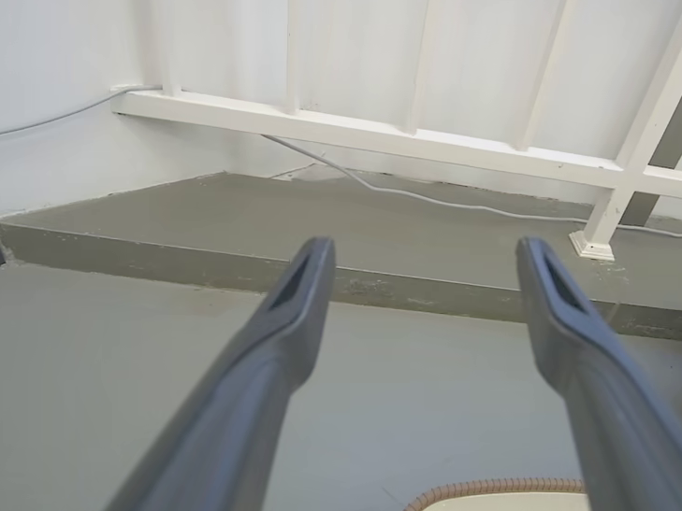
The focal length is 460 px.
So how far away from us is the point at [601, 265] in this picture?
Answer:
The depth is 79.7 cm.
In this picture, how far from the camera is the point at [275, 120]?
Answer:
The point at [275, 120] sits about 73.8 cm away.
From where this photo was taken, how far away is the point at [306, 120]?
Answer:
That's 73.1 cm.
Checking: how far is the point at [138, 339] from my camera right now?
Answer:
Maybe 70.3 cm.
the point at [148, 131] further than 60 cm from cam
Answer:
yes
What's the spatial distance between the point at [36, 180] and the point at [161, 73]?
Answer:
Roughly 25.6 cm.
